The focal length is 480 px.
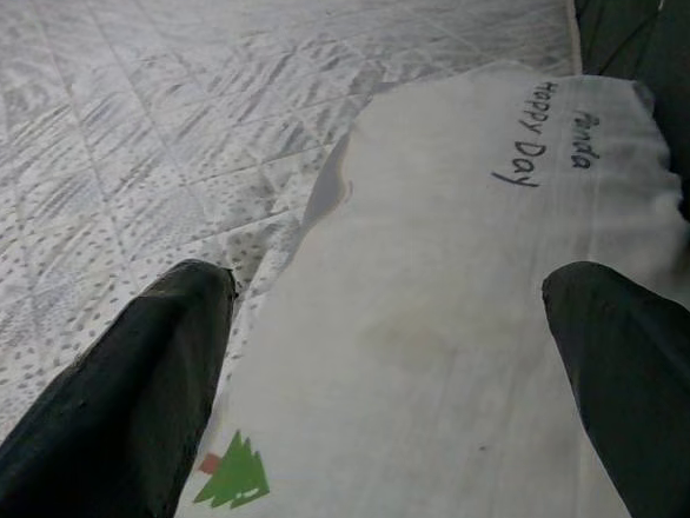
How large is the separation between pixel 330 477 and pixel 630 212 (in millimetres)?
252

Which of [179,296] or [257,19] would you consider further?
[257,19]

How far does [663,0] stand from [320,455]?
0.562m

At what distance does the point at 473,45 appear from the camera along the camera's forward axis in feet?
2.778

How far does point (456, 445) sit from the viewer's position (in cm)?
22.7

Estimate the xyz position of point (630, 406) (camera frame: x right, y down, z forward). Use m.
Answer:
(0.045, 0.023, 0.075)

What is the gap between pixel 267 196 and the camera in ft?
1.969

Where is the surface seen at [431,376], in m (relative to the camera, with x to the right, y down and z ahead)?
(0.045, 0.061, 0.249)

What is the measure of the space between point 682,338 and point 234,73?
2.754ft

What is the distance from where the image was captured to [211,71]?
0.815 metres

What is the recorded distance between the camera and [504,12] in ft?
3.060

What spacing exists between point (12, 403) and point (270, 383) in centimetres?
28.0

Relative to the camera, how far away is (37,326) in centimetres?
47.8

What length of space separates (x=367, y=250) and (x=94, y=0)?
1.064m

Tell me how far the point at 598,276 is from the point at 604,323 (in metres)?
0.011

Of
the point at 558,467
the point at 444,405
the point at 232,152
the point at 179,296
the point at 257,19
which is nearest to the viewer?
the point at 179,296

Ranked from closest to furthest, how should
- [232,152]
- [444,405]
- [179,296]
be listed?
[179,296], [444,405], [232,152]

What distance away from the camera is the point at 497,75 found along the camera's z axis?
45.6 cm

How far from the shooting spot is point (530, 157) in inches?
13.50

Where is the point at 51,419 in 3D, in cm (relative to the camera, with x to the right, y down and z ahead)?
(-3.4, 1.9, 5.7)

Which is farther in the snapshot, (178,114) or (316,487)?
(178,114)

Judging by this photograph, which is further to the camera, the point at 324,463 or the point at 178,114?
the point at 178,114

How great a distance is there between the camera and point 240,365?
33.6 cm
